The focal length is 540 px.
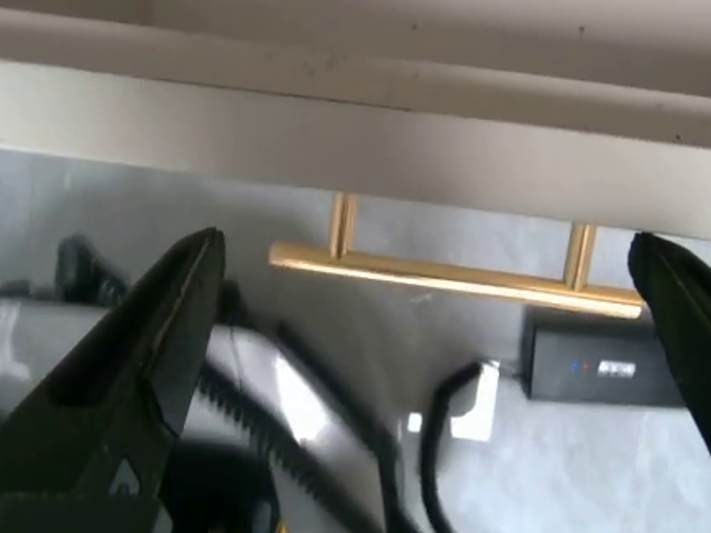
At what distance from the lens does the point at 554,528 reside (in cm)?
70.6

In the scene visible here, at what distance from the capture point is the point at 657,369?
2.063ft

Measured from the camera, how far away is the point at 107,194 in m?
0.685

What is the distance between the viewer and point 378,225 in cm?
65.2

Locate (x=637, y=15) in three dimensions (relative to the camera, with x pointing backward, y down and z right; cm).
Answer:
(-26.3, -12.9, 14.5)

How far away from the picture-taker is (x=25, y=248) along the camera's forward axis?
713mm

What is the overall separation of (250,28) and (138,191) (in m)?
0.463

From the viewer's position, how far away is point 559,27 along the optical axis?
0.861 feet

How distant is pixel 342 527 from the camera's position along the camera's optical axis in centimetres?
43.3

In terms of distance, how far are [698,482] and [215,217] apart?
70.3 cm

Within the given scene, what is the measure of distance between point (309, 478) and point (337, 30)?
0.333 m

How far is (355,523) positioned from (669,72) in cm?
39.0

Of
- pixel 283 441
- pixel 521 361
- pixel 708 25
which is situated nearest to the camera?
pixel 708 25

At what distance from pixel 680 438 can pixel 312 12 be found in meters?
0.677

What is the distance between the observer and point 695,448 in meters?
0.658

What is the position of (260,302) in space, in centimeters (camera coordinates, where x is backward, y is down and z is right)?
(-68.1, 4.5, -11.7)

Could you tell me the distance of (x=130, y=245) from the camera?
691 mm

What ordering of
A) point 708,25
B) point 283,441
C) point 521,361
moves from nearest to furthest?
point 708,25 → point 283,441 → point 521,361

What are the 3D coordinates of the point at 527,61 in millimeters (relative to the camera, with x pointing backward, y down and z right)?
(-257, -101, 85)

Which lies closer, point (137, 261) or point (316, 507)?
point (316, 507)

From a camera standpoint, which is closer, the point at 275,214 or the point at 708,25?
the point at 708,25

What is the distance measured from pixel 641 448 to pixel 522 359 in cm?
19.7

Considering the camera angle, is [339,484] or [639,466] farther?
[639,466]
